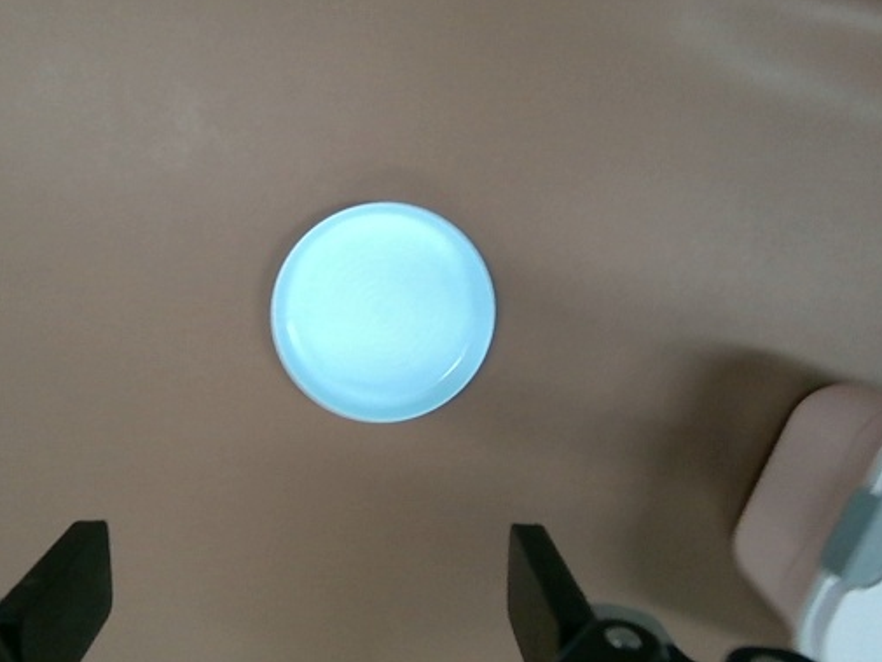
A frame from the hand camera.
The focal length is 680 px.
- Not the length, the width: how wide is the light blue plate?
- 18.8 centimetres
